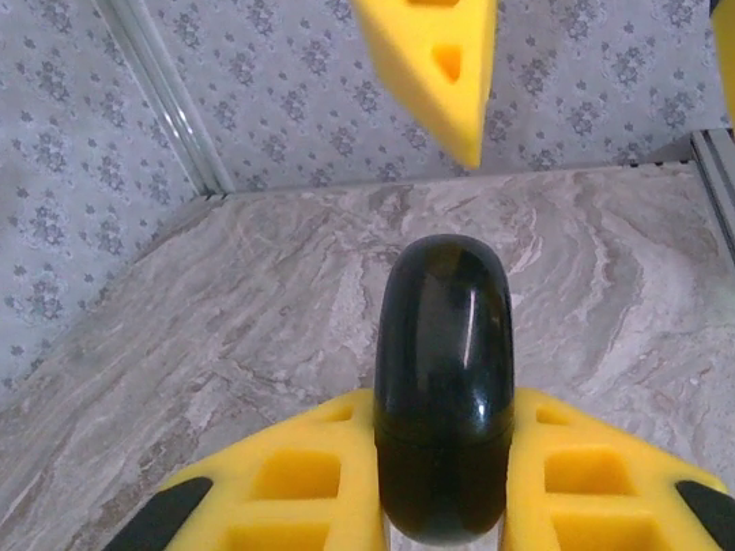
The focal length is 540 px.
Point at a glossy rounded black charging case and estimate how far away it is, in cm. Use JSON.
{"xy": [444, 353], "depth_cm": 7.1}
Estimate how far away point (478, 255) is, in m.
0.081
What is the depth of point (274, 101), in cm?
78.3
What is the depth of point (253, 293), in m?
0.600
